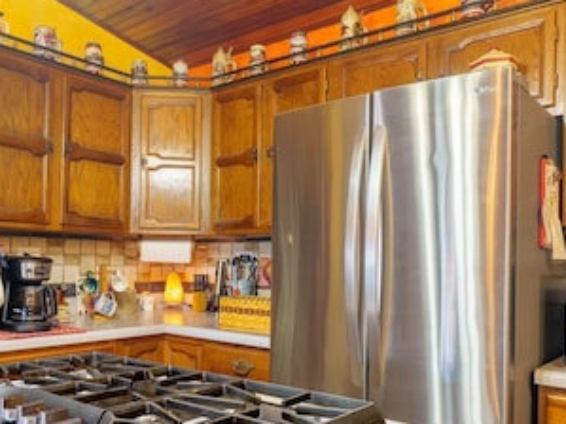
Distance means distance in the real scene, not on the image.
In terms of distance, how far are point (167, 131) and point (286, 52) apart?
83 cm

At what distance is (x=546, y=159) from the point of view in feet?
6.31

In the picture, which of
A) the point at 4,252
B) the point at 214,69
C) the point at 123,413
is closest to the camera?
the point at 123,413

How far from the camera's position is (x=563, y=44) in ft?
7.06

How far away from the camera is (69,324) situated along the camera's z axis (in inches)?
102

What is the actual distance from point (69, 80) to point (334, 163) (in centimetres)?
153

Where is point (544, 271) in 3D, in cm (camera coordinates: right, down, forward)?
(85, 20, 189)

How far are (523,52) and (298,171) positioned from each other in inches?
38.5

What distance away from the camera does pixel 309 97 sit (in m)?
2.76

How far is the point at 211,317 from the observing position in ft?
10.0

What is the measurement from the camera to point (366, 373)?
1.84 m

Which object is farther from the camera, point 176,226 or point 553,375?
point 176,226

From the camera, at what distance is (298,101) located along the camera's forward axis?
281 cm

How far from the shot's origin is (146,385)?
1.04 metres

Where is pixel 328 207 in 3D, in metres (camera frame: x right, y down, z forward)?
(0.15, -0.01, 1.99)

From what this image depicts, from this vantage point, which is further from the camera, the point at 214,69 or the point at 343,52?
the point at 214,69

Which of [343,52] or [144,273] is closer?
[343,52]

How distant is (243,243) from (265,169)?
597mm

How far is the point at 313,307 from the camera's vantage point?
199 cm

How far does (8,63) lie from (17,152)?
407mm

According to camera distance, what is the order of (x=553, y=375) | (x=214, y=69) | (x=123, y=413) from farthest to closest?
(x=214, y=69) → (x=553, y=375) → (x=123, y=413)

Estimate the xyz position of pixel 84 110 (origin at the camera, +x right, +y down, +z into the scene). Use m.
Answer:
(-1.05, -0.53, 2.78)

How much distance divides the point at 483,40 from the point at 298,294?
1257mm
